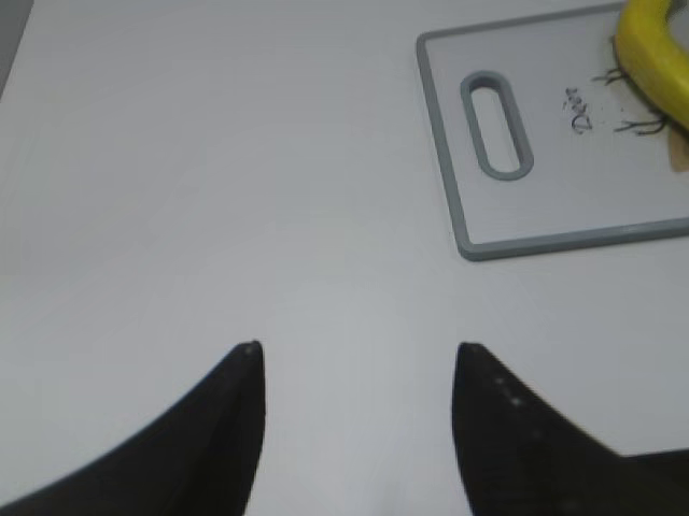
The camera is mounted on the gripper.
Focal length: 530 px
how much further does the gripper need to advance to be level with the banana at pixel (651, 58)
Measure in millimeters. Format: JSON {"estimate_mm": 302}
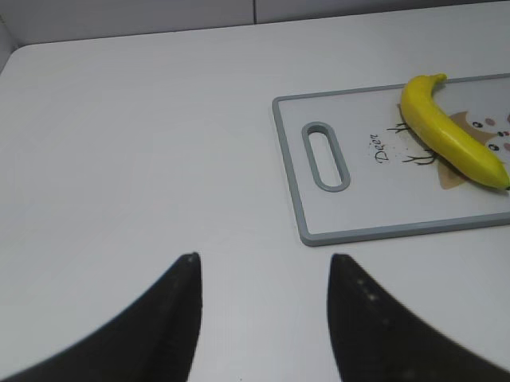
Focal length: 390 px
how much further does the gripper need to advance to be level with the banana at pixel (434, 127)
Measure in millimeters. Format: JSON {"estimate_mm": 312}
